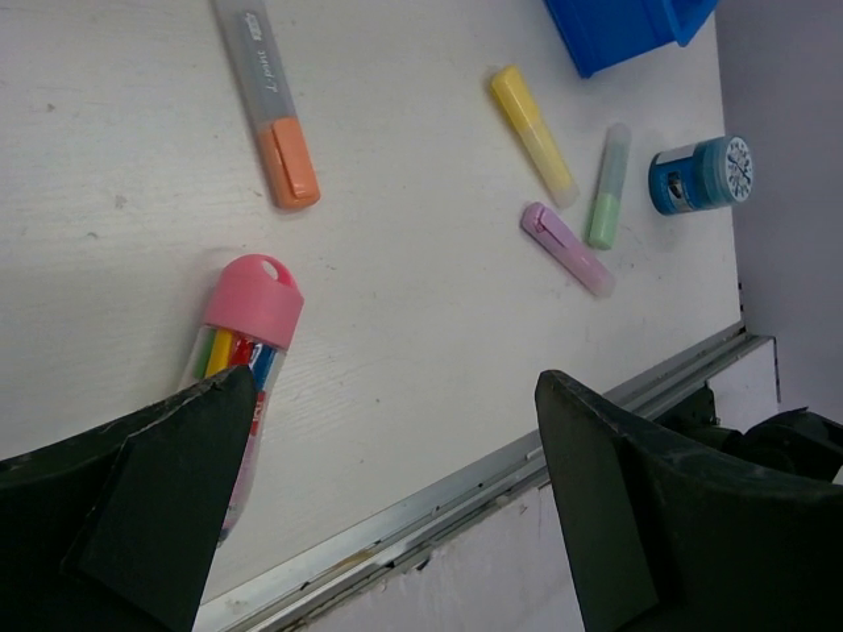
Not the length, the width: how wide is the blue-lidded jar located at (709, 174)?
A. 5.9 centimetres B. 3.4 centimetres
A.
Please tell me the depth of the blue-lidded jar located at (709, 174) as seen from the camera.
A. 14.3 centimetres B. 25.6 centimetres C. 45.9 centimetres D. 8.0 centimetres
C.
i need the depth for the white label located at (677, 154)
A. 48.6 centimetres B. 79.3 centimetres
A.
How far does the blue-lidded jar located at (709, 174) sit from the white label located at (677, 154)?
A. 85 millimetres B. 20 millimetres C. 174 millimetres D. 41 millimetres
D.
